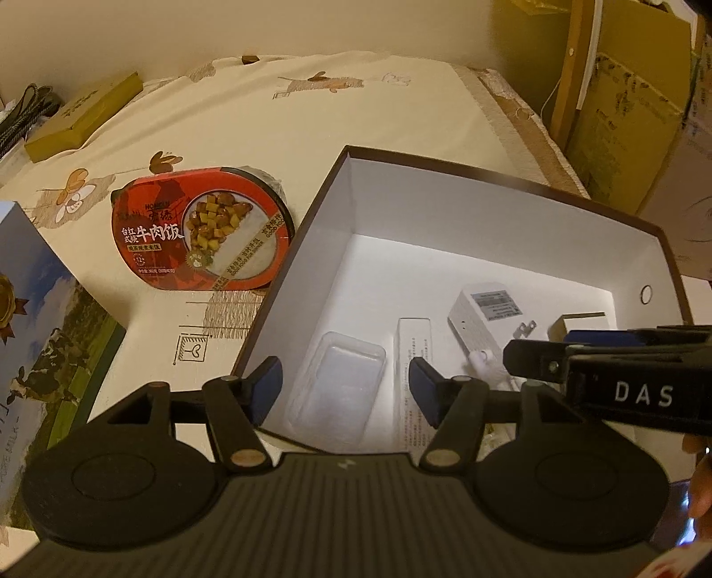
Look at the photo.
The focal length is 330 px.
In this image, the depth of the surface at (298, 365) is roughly twenty-seven centimetres.
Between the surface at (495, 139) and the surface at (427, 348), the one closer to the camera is the surface at (427, 348).
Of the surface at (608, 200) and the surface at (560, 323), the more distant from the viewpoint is the surface at (608, 200).
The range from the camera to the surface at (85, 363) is twenty-five centimetres.
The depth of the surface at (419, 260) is thirty-five centimetres.
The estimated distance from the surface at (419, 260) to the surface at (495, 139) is thirty-two centimetres.
